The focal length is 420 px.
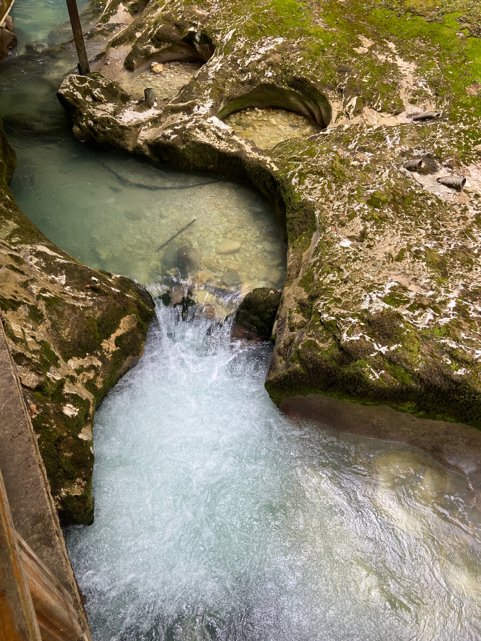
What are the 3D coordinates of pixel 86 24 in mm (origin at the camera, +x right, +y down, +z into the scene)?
(-3795, -7281, 10258)

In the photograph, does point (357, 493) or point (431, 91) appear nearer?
point (357, 493)

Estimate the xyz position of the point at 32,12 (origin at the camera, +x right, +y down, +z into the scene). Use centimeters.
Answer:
(-550, -815, 1101)

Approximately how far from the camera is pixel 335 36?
7.60 meters

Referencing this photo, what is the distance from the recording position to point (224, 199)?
21.6 ft

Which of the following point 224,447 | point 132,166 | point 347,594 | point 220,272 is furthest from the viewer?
point 132,166

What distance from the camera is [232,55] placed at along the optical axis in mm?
7406

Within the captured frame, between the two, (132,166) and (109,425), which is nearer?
(109,425)

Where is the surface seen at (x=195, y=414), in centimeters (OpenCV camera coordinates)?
(-49, 103, 454)

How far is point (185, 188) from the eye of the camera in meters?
6.71

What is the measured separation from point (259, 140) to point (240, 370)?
421 centimetres

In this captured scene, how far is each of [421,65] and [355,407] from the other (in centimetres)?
634

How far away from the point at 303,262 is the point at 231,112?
4079 millimetres

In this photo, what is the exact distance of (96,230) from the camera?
6117 mm

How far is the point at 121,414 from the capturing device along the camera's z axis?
4492 millimetres

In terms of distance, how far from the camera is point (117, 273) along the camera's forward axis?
18.7 ft

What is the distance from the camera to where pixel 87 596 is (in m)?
3.42

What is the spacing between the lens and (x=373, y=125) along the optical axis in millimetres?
6348

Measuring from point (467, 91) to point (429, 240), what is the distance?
3.47 m

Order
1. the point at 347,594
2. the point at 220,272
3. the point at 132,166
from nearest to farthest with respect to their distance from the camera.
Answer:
the point at 347,594 < the point at 220,272 < the point at 132,166

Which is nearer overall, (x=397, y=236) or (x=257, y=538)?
(x=257, y=538)

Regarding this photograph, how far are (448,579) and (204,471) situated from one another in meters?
2.33

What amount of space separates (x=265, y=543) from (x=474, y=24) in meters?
9.34
